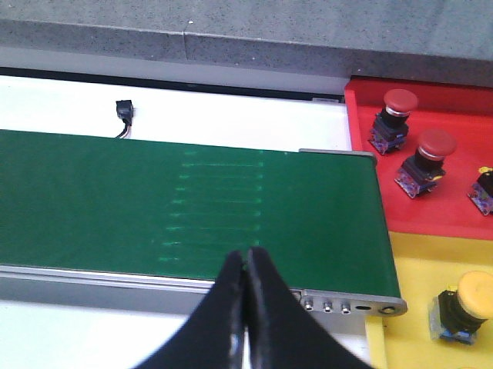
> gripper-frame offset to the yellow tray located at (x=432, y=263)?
184 mm to the right, 145 mm down and 231 mm forward
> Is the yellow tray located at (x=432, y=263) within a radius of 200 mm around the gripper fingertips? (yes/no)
no
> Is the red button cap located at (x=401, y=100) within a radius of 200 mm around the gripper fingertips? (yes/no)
no
